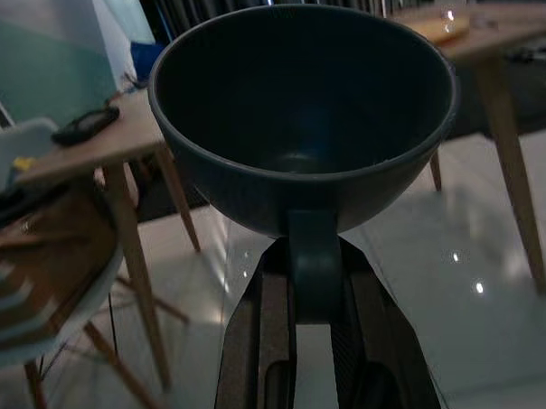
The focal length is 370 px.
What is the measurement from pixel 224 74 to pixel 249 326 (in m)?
0.111

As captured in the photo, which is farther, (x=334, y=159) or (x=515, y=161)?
(x=515, y=161)

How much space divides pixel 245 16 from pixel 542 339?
1017 mm

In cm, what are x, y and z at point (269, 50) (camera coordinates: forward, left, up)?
(15.1, 0.1, 6.4)

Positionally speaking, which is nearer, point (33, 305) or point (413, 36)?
point (413, 36)

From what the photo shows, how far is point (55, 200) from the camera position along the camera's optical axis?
0.827 metres

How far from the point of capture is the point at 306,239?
0.085 meters

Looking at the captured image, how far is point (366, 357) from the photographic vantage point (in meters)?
0.067

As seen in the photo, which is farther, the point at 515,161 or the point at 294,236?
the point at 515,161

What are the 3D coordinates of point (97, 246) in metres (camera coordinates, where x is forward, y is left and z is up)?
(0.846, 0.408, -0.096)

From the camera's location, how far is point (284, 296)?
0.076 metres

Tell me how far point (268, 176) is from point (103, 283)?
2.768 feet

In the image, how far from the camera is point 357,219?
0.349 feet

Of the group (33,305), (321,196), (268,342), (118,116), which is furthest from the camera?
(118,116)

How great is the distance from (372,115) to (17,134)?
3.376 ft

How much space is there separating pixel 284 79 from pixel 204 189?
0.080 meters

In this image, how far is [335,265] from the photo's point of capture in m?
0.082

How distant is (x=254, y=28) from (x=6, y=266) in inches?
27.59

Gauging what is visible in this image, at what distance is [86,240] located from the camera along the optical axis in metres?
0.823

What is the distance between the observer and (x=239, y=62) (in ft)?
0.492

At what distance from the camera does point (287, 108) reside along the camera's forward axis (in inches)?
6.60

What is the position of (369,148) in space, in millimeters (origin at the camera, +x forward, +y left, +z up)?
(154, -40, 23)

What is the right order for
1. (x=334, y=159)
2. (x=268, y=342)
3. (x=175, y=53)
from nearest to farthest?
(x=268, y=342), (x=175, y=53), (x=334, y=159)
